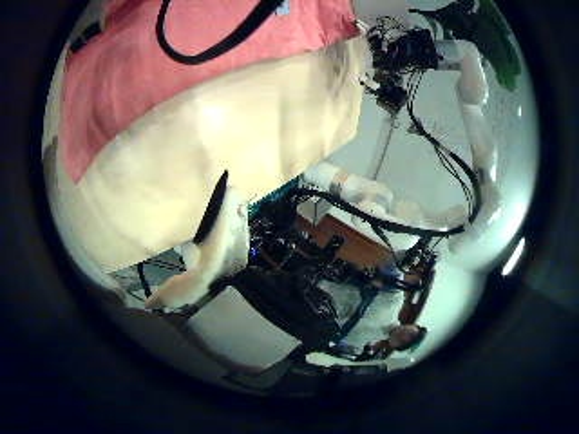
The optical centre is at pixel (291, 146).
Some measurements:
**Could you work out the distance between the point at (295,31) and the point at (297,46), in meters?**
Around 0.029 meters, point to point.

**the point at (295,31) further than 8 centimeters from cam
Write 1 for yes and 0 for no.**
1

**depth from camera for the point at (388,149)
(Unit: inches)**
About 39.5 inches.

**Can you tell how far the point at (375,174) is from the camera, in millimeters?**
Somewhere near 1170 millimeters.

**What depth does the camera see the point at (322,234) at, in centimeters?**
The camera is 146.7 centimeters from the point at (322,234).

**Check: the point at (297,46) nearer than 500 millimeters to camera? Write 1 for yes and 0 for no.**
1

